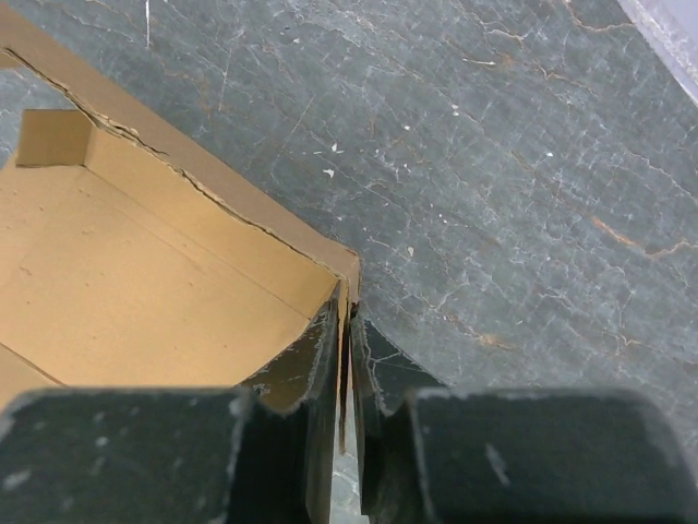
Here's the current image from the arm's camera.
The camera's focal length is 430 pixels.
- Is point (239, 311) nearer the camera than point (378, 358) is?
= nope
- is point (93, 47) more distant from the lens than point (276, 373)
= yep
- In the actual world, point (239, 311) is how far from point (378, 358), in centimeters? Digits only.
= 32.8
